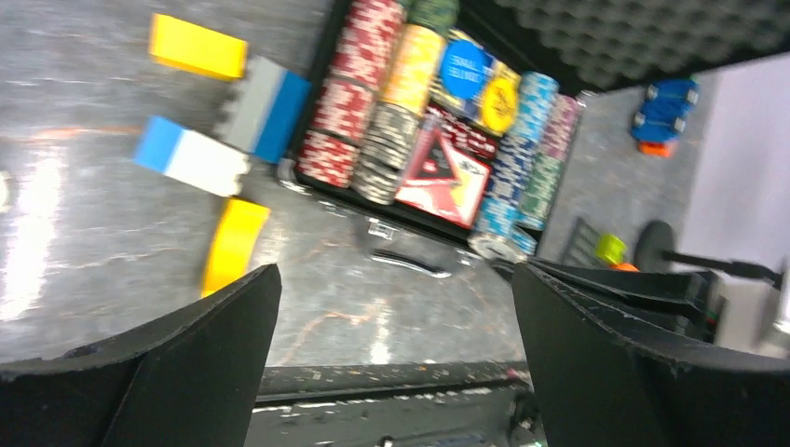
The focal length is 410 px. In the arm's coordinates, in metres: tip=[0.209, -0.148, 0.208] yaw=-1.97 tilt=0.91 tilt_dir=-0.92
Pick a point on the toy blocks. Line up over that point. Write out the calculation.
Toy blocks: at (265, 98)
Going straight down, the gripper lands at: (260, 222)
Gap right in the picture ≈ -0.001 m
Gap up in the picture ≈ 0.090 m
Picture right, in the arm's axes = (cos(yaw), sin(yaw)) = (cos(-1.97), sin(-1.97)) = (-0.389, -0.921)
Picture up, in the arm's axes = (-sin(yaw), cos(yaw)) = (0.921, -0.389)
Move = gap right × picture right + gap up × picture up = -0.001 × (-0.389, -0.921) + 0.090 × (0.921, -0.389) = (0.083, -0.034) m
Goal = tip + move = (0.209, -0.148) + (0.083, -0.034) = (0.292, -0.182) m
Distance to move = √(0.083² + (-0.034)²) = 0.090 m
Lined up before the move (within 0.02 m)? 0.090 ≥ 0.02, so no
